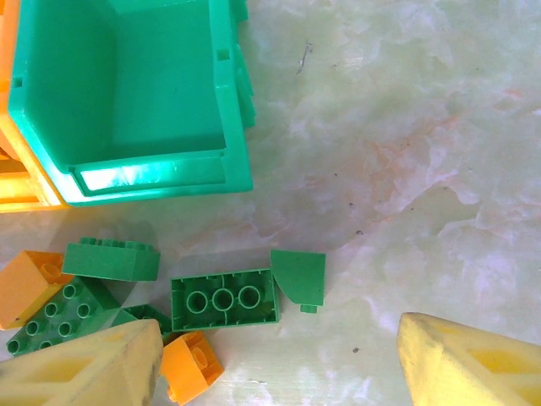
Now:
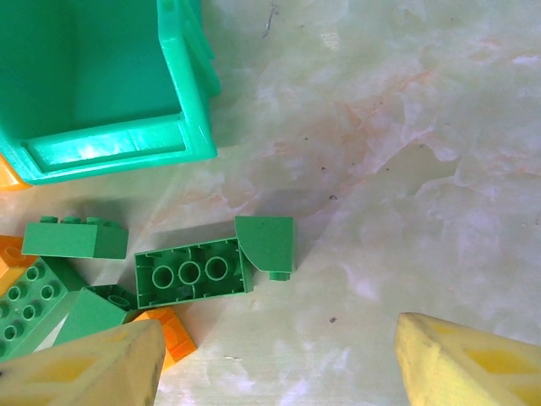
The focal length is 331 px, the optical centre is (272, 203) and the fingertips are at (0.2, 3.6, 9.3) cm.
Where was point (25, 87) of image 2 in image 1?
[73, 113]
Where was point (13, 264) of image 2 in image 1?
[51, 281]
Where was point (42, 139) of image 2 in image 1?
[89, 165]
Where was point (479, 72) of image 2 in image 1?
[501, 121]
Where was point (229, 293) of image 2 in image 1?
[260, 322]
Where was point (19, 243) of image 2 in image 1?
[55, 260]
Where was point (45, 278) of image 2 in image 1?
[81, 297]
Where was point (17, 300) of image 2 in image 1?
[54, 316]
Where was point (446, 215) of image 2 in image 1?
[467, 256]
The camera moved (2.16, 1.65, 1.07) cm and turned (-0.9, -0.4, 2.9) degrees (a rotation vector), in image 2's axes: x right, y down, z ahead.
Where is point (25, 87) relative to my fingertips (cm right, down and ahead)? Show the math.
Match in image 1: (73, 113)
Lens distortion: small
Without the rotation = (73, 113) rotated by (0.9, 0.4, -2.9) degrees = (71, 118)
Disparity in x = 71 - 25 = 46 px
Pixels from centre = 71 - 272 = -201 px
Depth = (focal length * move right - pixels from centre * move ahead) / disparity = (331 * 2.16 - (-201) * 1.07) / 46 = (714.96 - (-215.07)) / 46 = 930.03 / 46 = 20.2 cm
Right of the camera ~ -15.3 cm
Down from the camera ~ -7.2 cm
From the fingertips = (right, down, depth) - fingertips = (-15.3, -7.2, 20.2) - (0.2, 3.6, 9.3) = (-15.5, -10.8, 10.9) cm
Between the fingers? no
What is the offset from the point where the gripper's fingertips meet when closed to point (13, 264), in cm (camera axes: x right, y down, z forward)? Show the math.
Match in image 1: (51, 281)
Lens distortion: small
Without the rotation = (51, 281) rotated by (0.9, 0.4, -2.9) degrees = (59, 286)
Disparity in x = 59 - 13 = 46 px
Pixels from centre = 59 - 272 = -213 px
Depth = (focal length * move right - pixels from centre * move ahead) / disparity = (331 * 2.16 - (-213) * 1.07) / 46 = (714.96 - (-227.91)) / 46 = 942.87 / 46 = 20.5 cm
Right of the camera ~ -16.4 cm
Down from the camera ~ 3.8 cm
From the fingertips = (right, down, depth) - fingertips = (-16.4, 3.8, 20.5) - (0.2, 3.6, 9.3) = (-16.6, 0.2, 11.2) cm
Between the fingers? no
